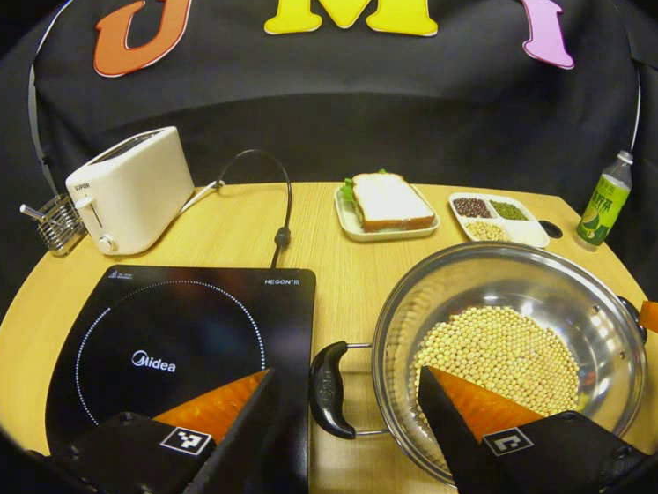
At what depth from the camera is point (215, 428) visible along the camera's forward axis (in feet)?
0.271

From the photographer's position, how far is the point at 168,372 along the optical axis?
0.558ft

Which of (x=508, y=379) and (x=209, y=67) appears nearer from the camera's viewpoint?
(x=508, y=379)

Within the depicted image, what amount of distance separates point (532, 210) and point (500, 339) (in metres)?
0.325

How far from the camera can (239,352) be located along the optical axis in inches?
7.51

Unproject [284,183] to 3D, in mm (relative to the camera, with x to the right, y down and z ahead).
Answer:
(-86, -138, 523)

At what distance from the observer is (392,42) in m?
0.402

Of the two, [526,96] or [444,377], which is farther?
[526,96]

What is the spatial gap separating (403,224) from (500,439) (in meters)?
0.317

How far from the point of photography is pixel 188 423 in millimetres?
82

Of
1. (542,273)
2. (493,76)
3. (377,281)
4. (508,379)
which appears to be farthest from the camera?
(493,76)

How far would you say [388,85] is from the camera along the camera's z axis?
0.452 meters

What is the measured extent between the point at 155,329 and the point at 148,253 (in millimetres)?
205

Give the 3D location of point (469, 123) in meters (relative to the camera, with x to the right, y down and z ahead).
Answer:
(0.286, -0.300, 0.486)

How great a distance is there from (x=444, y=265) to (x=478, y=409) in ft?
0.508

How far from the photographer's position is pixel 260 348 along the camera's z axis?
0.194m

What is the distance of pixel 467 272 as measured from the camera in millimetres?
240

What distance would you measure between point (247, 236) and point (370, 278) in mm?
185

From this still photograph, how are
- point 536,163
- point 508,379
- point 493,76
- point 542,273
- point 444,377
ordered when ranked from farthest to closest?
point 536,163, point 493,76, point 542,273, point 508,379, point 444,377

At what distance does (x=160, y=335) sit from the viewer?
199 millimetres

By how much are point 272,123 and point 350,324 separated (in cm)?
45.4

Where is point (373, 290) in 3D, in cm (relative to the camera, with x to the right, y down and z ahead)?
(4.7, 5.3, 29.7)

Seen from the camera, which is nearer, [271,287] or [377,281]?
[271,287]
